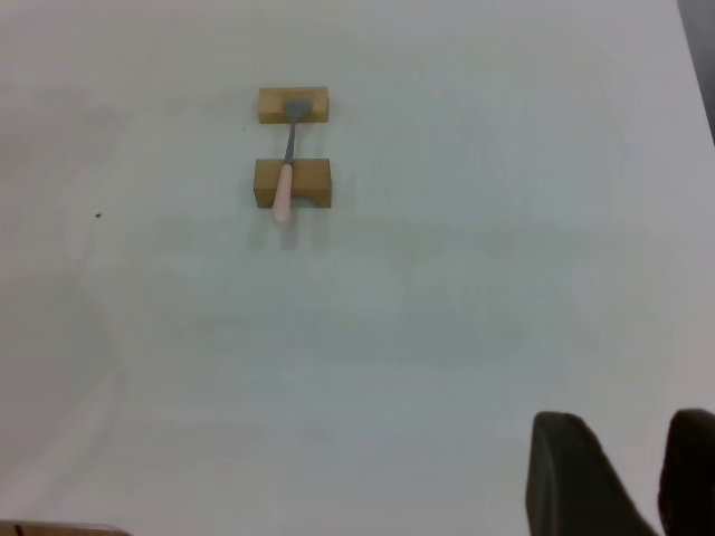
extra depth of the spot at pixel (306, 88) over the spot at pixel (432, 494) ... 0.150 m.
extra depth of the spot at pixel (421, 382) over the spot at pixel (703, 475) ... 0.366 m.
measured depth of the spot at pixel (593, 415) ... 0.467 m.
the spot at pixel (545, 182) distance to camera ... 0.561 m.
